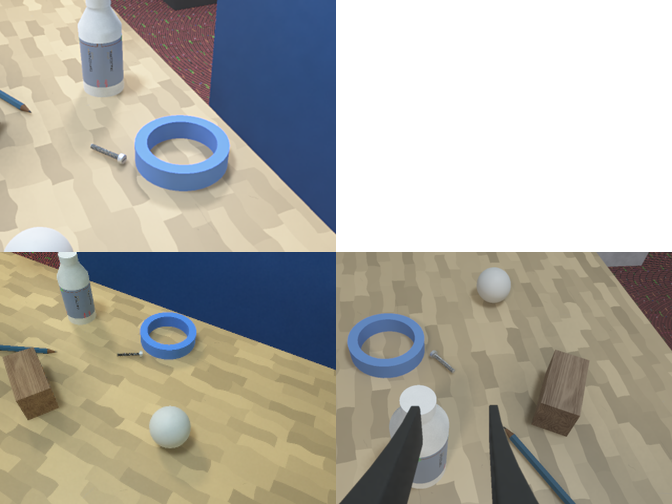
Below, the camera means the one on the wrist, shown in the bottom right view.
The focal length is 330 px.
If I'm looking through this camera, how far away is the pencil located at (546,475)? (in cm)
38.1
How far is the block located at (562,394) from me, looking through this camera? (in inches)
16.0
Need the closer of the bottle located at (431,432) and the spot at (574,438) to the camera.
bottle located at (431,432)
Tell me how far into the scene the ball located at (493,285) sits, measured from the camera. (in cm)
52.6
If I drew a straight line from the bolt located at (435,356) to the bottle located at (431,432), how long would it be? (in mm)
199
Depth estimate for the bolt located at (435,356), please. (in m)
0.464
